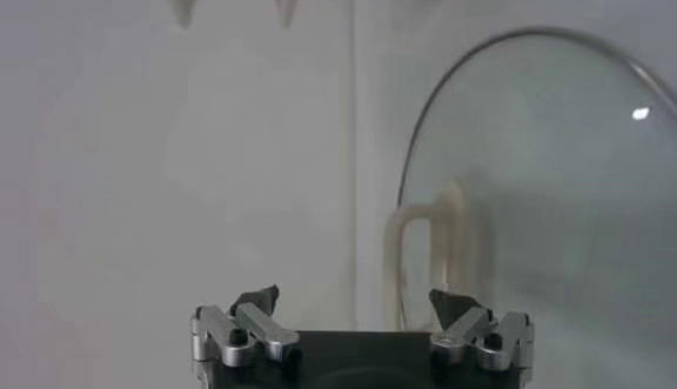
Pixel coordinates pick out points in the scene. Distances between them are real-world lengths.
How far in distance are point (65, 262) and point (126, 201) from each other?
108mm

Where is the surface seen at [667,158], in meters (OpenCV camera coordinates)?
(0.127, -0.014, 0.148)

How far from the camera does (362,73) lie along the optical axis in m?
0.492

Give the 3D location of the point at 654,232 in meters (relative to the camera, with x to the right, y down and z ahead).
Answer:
(0.127, 0.015, 0.153)

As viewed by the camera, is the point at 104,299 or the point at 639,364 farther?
the point at 104,299

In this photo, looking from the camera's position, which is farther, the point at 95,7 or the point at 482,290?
the point at 95,7

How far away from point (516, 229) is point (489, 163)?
1.86 inches

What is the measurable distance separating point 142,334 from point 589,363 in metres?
0.518

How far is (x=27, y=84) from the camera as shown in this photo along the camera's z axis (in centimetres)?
46.7

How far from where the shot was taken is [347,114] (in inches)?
21.82

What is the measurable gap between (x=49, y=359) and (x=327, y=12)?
59.0 cm

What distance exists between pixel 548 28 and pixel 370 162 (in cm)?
29.1

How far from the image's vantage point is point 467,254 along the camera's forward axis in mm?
286

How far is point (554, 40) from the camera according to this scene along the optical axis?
196mm

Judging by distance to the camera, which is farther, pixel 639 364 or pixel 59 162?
pixel 59 162

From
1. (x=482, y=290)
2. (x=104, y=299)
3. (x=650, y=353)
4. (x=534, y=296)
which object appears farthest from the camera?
(x=104, y=299)

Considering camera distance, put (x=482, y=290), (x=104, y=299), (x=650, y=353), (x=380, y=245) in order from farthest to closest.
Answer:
(x=104, y=299)
(x=380, y=245)
(x=482, y=290)
(x=650, y=353)

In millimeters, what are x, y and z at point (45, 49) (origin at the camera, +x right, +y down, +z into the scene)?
(-355, -175, 468)

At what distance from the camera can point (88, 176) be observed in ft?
1.603

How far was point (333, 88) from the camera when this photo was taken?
549 millimetres

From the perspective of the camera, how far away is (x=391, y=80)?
400mm

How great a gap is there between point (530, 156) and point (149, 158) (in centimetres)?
45.6

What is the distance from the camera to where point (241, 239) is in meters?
0.534
